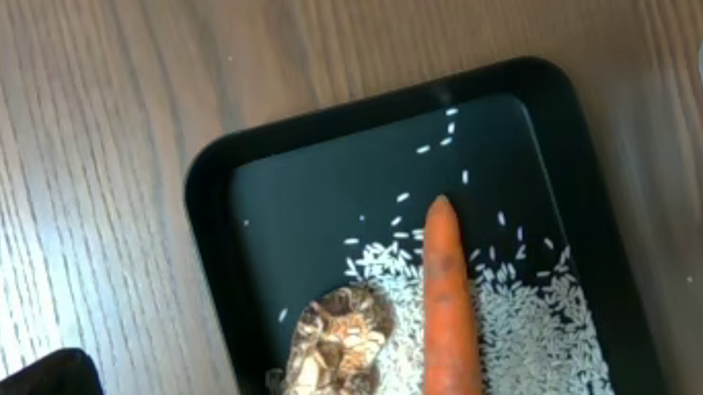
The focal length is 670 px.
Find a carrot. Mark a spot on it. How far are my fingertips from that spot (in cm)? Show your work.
Where the fingertips would meet: at (410, 381), depth: about 9.5 cm
Carrot: at (451, 363), depth: about 31.0 cm
Ahead = object depth - fingertip depth = 31.0 - 9.5 = 21.5 cm
Right of the fingertips: about 1.7 cm
Down from the fingertips: about 6.7 cm
Distance = sqrt(ahead^2 + right^2 + down^2) = sqrt(21.5^2 + 1.7^2 + 6.7^2) = 22.6 cm
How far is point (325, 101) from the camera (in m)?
0.33
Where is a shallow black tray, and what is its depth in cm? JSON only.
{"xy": [297, 184], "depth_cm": 32.4}
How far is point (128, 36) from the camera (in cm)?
31.6
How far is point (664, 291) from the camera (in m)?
0.36
